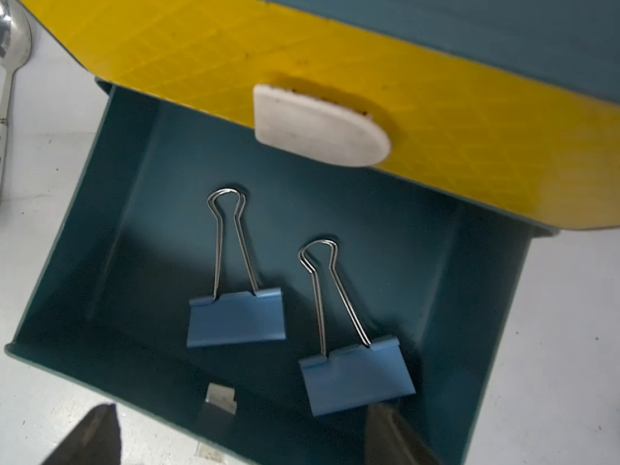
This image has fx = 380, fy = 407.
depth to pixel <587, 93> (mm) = 70
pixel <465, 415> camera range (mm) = 165
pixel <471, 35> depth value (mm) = 68
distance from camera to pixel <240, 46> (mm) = 81
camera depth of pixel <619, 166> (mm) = 88
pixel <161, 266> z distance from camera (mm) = 218
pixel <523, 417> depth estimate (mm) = 297
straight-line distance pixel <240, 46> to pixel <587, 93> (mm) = 64
